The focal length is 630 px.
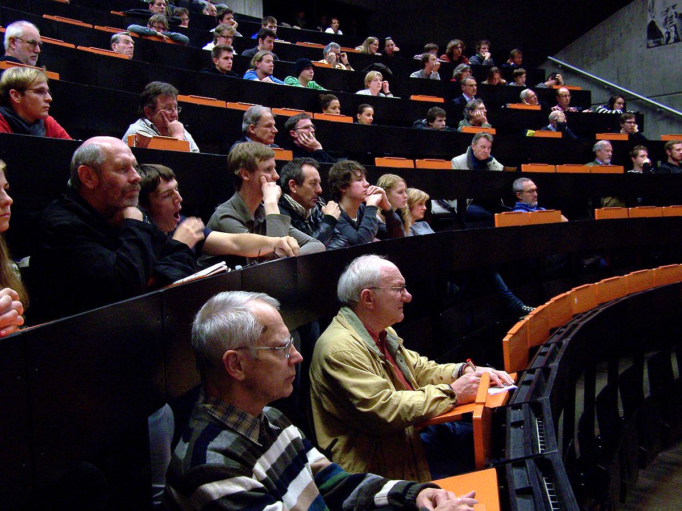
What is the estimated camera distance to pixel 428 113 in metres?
4.88

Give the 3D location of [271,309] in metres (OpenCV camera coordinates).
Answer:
(-0.12, 0.09, 1.05)

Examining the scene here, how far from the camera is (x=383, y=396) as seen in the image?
4.58 feet

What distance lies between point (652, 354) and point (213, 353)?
3.25m

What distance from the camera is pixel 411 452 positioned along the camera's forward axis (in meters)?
1.48

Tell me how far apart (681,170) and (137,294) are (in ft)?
16.8

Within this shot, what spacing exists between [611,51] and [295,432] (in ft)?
28.3

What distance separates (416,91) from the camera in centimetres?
603

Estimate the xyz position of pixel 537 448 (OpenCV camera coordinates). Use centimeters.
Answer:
(36, 35, 115)

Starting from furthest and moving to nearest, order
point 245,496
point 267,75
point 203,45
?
point 203,45, point 267,75, point 245,496

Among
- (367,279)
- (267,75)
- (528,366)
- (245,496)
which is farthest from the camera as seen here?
(267,75)

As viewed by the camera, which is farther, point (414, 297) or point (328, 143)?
point (328, 143)

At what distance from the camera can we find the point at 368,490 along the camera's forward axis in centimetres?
110

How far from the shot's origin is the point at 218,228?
191cm

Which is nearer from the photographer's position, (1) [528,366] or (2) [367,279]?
(2) [367,279]

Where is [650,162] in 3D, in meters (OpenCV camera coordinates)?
(2.69, -0.81, 5.48)

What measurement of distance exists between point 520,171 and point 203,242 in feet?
10.1

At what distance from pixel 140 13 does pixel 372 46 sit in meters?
2.41

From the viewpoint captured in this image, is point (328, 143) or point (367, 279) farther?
point (328, 143)

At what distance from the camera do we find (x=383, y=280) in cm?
158

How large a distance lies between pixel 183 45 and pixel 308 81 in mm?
1016

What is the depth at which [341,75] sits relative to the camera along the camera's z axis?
17.5 feet

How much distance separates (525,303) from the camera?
3.55m
